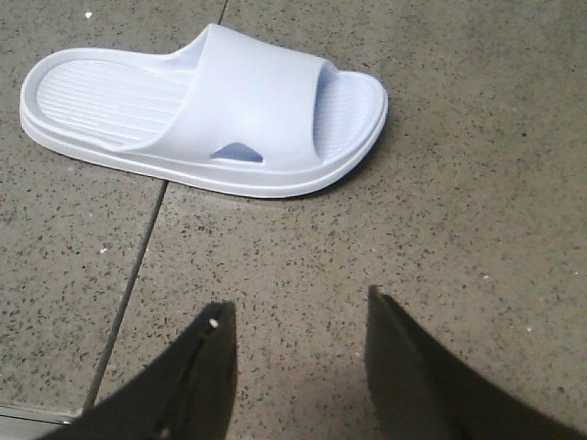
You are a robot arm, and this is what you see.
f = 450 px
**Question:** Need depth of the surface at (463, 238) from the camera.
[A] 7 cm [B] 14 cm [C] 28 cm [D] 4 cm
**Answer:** C

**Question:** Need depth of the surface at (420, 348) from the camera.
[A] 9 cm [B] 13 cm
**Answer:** A

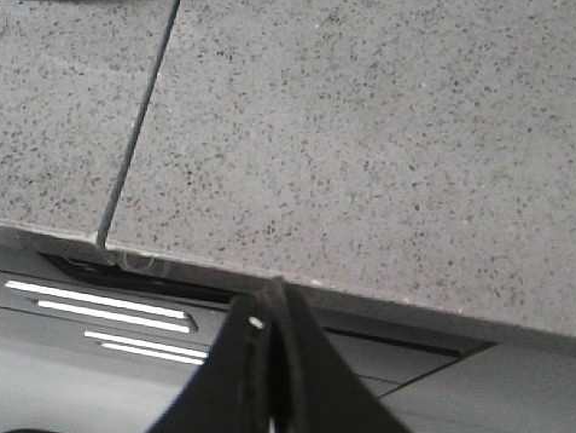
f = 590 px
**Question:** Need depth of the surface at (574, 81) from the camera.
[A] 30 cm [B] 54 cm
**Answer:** A

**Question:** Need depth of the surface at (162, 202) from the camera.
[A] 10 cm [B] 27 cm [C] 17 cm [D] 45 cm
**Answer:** B

